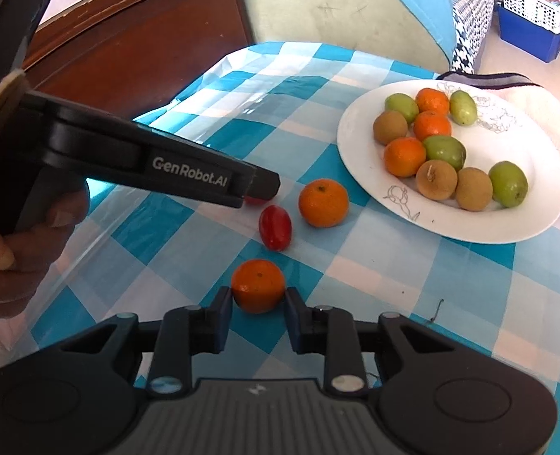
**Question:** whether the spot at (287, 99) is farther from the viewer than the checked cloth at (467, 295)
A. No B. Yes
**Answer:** B. Yes

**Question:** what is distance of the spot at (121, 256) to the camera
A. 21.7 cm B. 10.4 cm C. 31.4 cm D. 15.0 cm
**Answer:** A. 21.7 cm

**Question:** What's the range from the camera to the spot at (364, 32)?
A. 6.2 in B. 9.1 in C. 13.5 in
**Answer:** C. 13.5 in

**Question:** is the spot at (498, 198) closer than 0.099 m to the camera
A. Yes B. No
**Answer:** B. No

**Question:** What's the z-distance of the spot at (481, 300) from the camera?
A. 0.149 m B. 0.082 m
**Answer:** A. 0.149 m

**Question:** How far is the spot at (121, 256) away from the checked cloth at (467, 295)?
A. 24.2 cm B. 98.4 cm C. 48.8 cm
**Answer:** A. 24.2 cm

